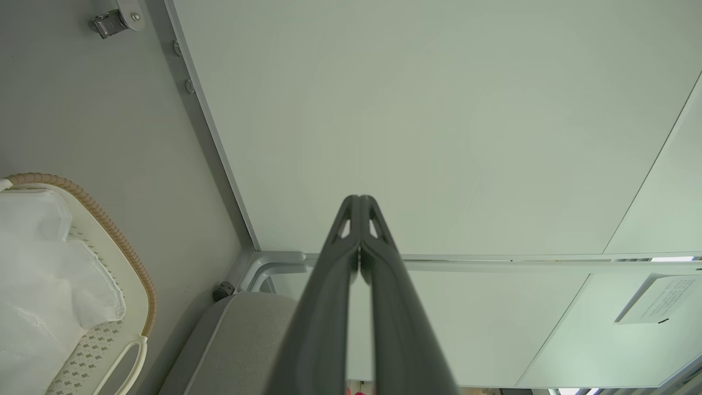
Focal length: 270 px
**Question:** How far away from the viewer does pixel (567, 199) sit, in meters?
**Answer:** Pixel (567, 199) sits 0.699 m from the camera.

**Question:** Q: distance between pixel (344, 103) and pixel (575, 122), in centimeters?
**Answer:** The estimated distance from pixel (575, 122) to pixel (344, 103) is 51.8 cm.

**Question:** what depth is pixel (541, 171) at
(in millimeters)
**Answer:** Pixel (541, 171) has a depth from the camera of 661 mm.

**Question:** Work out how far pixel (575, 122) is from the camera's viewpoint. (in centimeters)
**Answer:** Seen from the camera, pixel (575, 122) lies at a depth of 58.2 cm.

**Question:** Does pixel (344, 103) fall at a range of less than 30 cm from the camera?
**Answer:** no

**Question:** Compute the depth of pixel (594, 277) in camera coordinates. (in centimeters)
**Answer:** From where the picture was taken, pixel (594, 277) is about 85.0 cm away.

